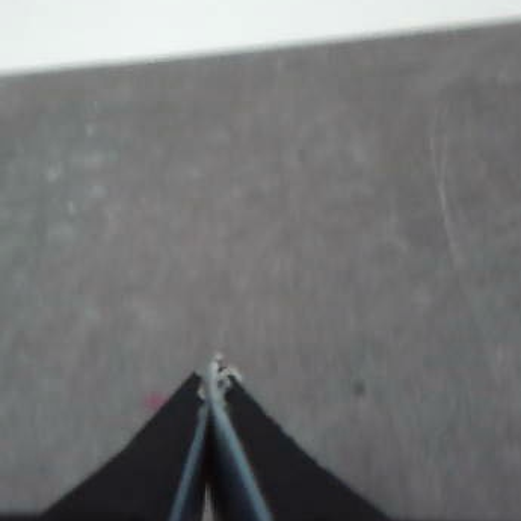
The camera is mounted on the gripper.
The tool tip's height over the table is twelve centimetres.
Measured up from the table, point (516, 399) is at zero centimetres.
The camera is twenty-one centimetres above the table.
